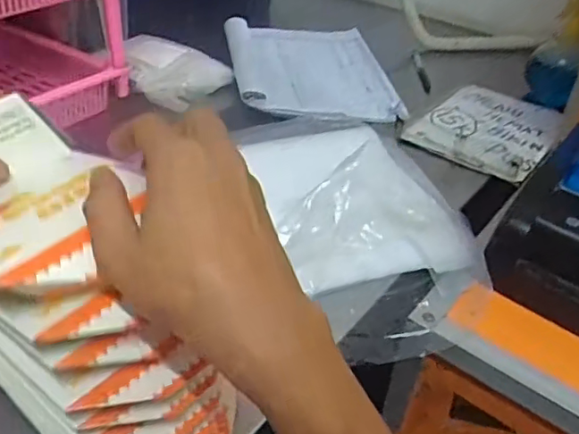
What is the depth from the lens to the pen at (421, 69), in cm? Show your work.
Edge pixels: (414, 50), (429, 93)
Physical size across the line of sight ~ 6.8 cm
Size in pixels = sqrt((429 - 414)**2 + (93 - 50)**2) = 46 px
Focal length ~ 560 px
Depth = focal length * physical size / size in pixels = 560 * 6.8 / 46 = 82.8 cm
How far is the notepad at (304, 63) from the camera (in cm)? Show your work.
Edge pixels: (226, 20), (408, 117)
Physical size across the line of sight ~ 28.7 cm
Size in pixels = sqrt((408 - 226)**2 + (117 - 20)**2) = 206 px
Depth = focal length * physical size / size in pixels = 560 * 28.7 / 206 = 78.0 cm
